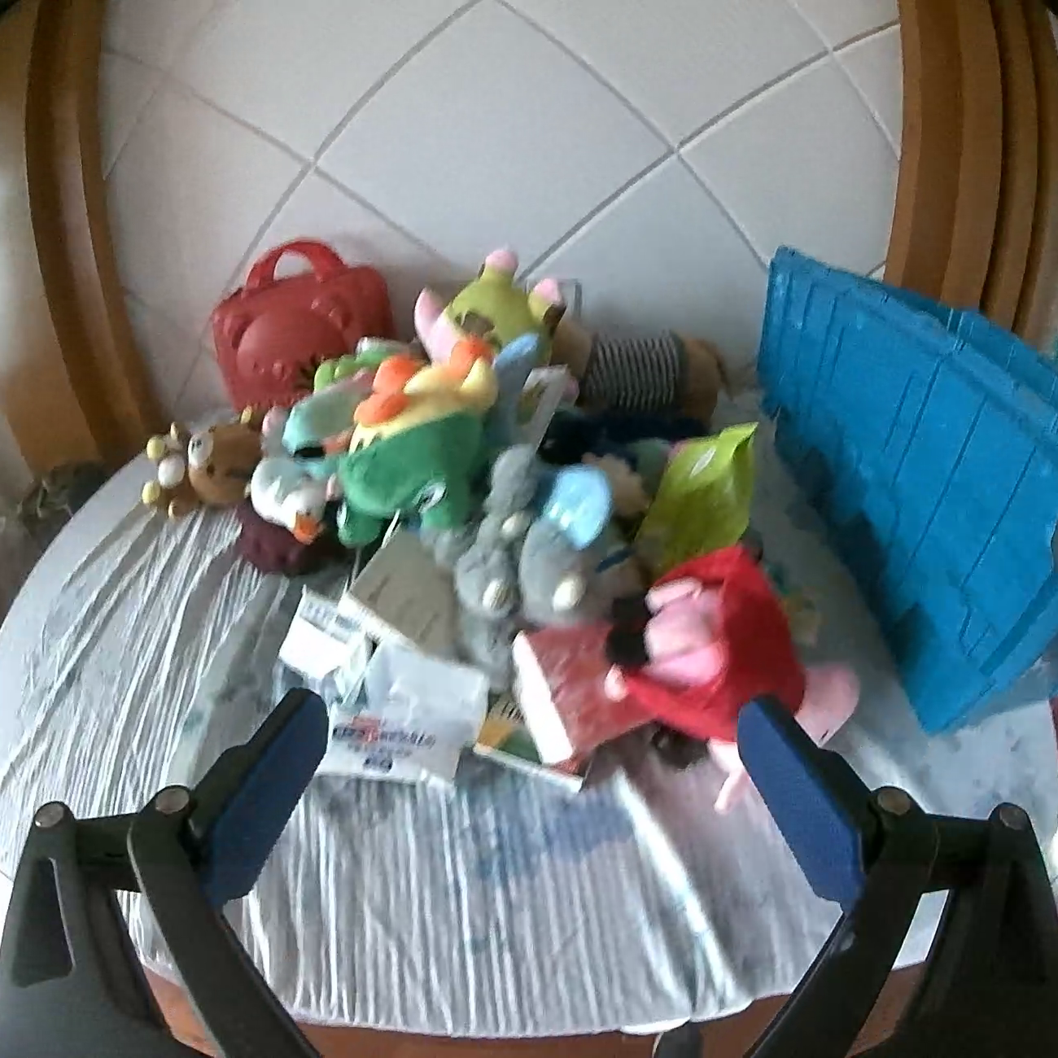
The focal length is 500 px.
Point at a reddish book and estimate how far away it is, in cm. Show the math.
Position in the image: (570, 709)
Edge pixels: (542, 630), (600, 744)
Apparent span = √((600 - 542)² + (744 - 630)²) = 128 px
True span ≈ 8.5 cm
Distance = focal length × true span / apparent span = 500 × 8.5 / 128 = 33.2 cm
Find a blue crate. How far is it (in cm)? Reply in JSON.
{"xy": [944, 522], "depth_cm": 28.4}
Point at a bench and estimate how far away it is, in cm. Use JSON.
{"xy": [123, 619], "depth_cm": 45.0}
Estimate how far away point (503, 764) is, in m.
0.355
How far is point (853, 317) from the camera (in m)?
0.378
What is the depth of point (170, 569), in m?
0.512
